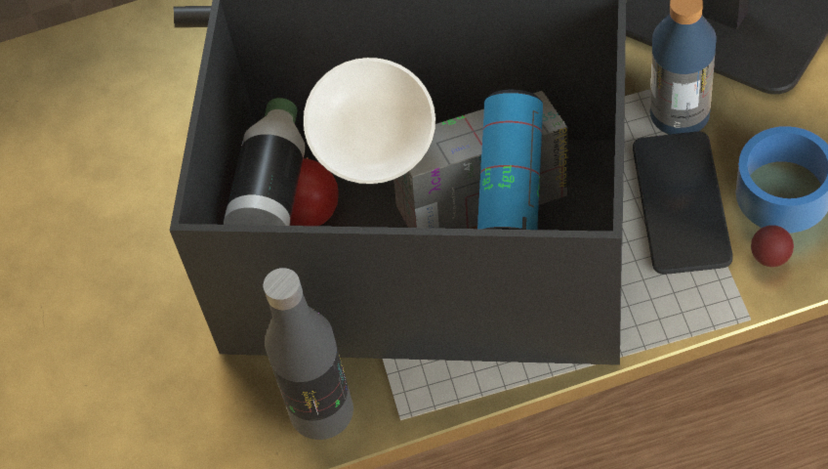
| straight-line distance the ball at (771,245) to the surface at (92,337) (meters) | 0.66 |
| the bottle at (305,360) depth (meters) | 1.44 |
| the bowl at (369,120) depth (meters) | 1.55 |
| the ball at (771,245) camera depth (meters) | 1.59 |
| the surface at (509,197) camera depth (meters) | 1.49 |
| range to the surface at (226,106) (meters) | 1.60 |
